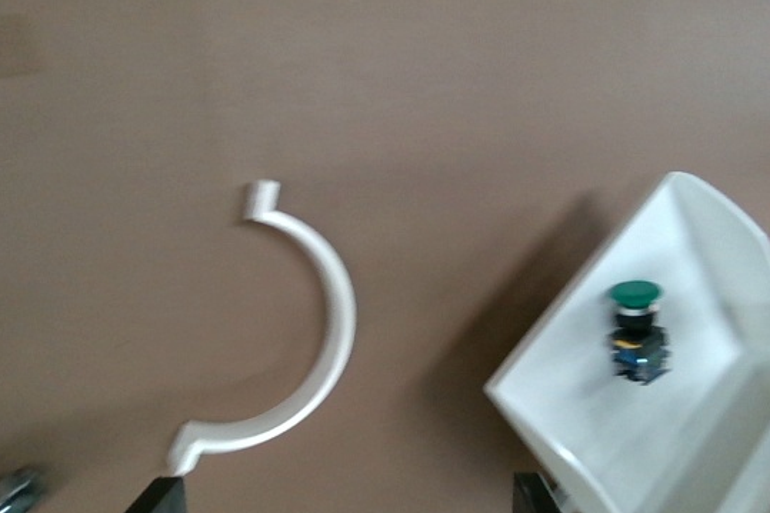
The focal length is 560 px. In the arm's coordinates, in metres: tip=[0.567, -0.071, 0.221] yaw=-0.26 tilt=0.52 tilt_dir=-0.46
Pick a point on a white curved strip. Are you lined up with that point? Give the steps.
White curved strip: pixel (347, 322)
Going straight down, the gripper lands at: (198, 318)
Error right in the image ≈ 0.100 m
Error up in the image ≈ -0.014 m
Image right, in the arm's axes = (cos(yaw), sin(yaw)) = (cos(-0.26), sin(-0.26)) = (0.966, -0.257)
Image up, in the arm's axes = (-sin(yaw), cos(yaw)) = (0.257, 0.966)
Move = error right · image right + error up · image up = 0.100 · (0.966, -0.257) + (-0.014) · (0.257, 0.966) = (0.093, -0.039) m
New position = tip + move = (0.567, -0.071) + (0.093, -0.039) = (0.660, -0.110) m
Length of the move = √(0.093² + (-0.039)²) = 0.101 m
Lined up (within 0.02 m)? 0.101 ≥ 0.02, so no
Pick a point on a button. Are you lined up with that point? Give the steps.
Button: pixel (636, 330)
Going straight down, the gripper lands at: (198, 318)
Error right in the image ≈ 0.327 m
Error up in the image ≈ -0.040 m
Image right, in the arm's axes = (cos(yaw), sin(yaw)) = (cos(-0.26), sin(-0.26)) = (0.966, -0.257)
Image up, in the arm's axes = (-sin(yaw), cos(yaw)) = (0.257, 0.966)
Move = error right · image right + error up · image up = 0.327 · (0.966, -0.257) + (-0.040) · (0.257, 0.966) = (0.306, -0.123) m
New position = tip + move = (0.567, -0.071) + (0.306, -0.123) = (0.873, -0.194) m
Length of the move = √(0.306² + (-0.123)²) = 0.330 m
Lined up (within 0.02 m)? 0.330 ≥ 0.02, so no
